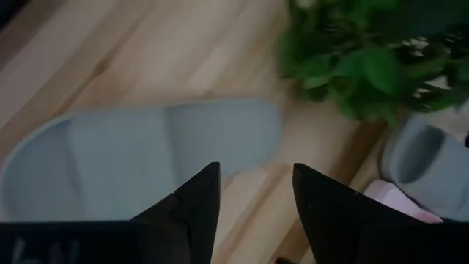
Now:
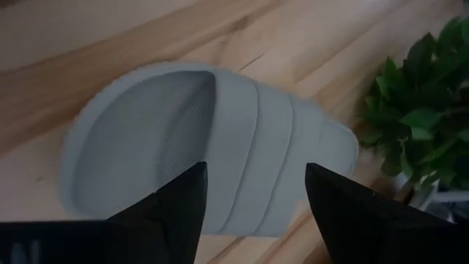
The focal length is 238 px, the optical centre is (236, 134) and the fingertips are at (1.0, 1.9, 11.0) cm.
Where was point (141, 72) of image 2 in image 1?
[23, 141]
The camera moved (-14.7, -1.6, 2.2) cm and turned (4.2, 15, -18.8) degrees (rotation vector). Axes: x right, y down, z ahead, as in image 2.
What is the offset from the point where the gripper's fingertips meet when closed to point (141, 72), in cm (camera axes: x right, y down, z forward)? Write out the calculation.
Match in image 1: (23, 141)
Lens distortion: small
Without the rotation = (23, 141) rotated by (-4.2, -15, 18.8) degrees = (-114, 58)
Disparity in x = -114 - 141 = -255 px
Pixels from centre = -114 - 236 = -350 px
Depth = (focal length * move right - pixels from centre * move ahead) / disparity = (238 * (-14.7) - (-350) * 2.2) / (-255) = (-3498.6 - (-770)) / (-255) = -2728.6 / (-255) = 10.7 cm
Right of the camera = (x - centre x) * depth / focal length = (141 - 236) * 10.7 / 238 = -4.3 cm
Down from the camera = (y - centre y) * depth / focal length = (72 - 134) * 10.7 / 238 = -2.8 cm
From the fingertips = (right, down, depth) - fingertips = (-4.3, -2.8, 10.7) - (1.0, 1.9, 11.0) = (-5.3, -4.7, -0.3) cm
Would the fingertips close on that exact spot? no
